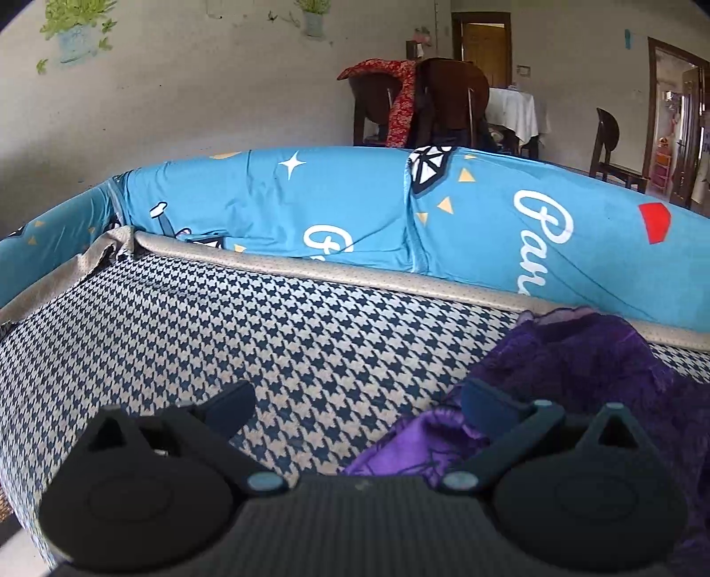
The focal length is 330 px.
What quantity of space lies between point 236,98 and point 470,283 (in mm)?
1321

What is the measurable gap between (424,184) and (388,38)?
2096 millimetres

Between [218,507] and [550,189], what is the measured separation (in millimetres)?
427

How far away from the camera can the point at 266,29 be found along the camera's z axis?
1.078 m

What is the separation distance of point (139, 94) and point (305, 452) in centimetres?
131.1

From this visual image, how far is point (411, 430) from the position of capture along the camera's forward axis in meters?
0.181

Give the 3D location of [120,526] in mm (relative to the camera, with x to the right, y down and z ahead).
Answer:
(-42, 39, 36)

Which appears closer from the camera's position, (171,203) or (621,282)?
(621,282)

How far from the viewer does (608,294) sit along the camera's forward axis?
341mm

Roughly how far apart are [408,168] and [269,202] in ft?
0.705

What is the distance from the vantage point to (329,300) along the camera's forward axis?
1.341ft

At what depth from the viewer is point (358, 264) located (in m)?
0.456

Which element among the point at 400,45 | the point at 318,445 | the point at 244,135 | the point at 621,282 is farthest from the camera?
the point at 400,45

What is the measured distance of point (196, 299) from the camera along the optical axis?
424mm

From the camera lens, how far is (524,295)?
14.86 inches

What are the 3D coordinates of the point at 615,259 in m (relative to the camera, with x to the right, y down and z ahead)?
(0.320, -0.059, 0.326)

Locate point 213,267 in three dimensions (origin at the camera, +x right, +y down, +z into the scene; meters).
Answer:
(-0.241, -0.063, 0.497)

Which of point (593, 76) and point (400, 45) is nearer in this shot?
point (400, 45)

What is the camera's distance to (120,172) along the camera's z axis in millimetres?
896

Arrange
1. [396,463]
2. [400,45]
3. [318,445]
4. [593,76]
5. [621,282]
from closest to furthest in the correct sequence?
[396,463]
[318,445]
[621,282]
[400,45]
[593,76]

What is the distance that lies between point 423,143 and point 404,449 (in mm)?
1470

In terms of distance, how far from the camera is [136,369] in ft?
1.061
